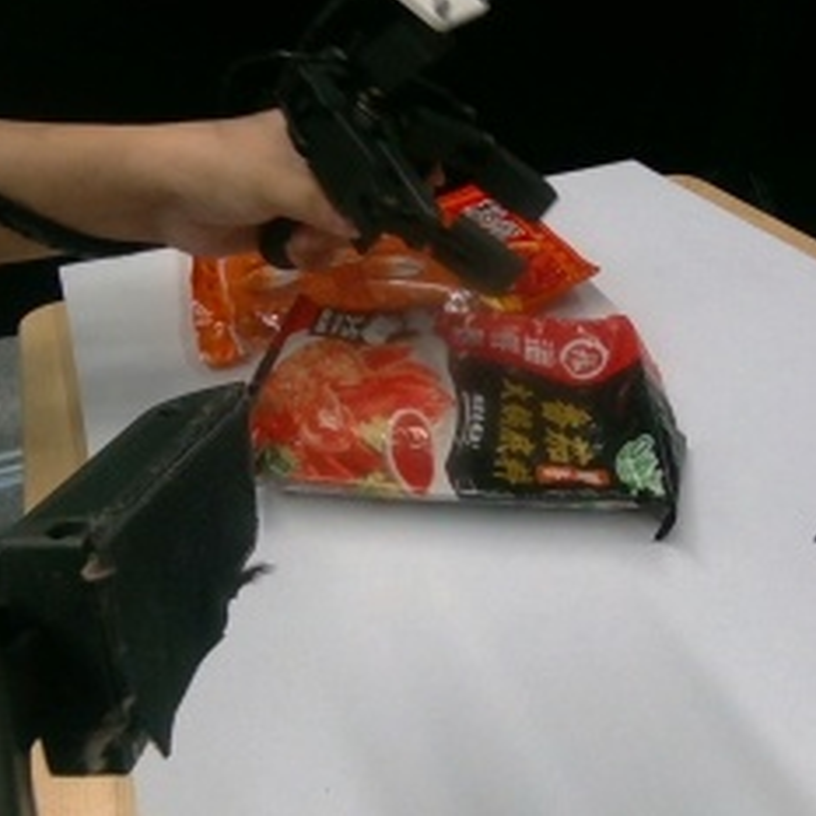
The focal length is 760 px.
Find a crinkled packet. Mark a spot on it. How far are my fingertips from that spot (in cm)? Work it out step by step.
Where the fingertips would meet: pixel (531, 439), depth ≈ 11.2 cm
Crinkled packet: pixel (425, 404), depth ≈ 37.0 cm
Ahead = object depth − fingertip depth = 37.0 − 11.2 = 25.8 cm
Right of the fingertips ≈ -3.1 cm
Down from the fingertips ≈ -0.2 cm
Distance = √(ahead² + right² + down²) = √(25.8² + (-3.1)² + (-0.2)²) = 26.0 cm
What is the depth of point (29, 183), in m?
0.341
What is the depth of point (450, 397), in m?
0.374
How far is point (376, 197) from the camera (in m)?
0.317
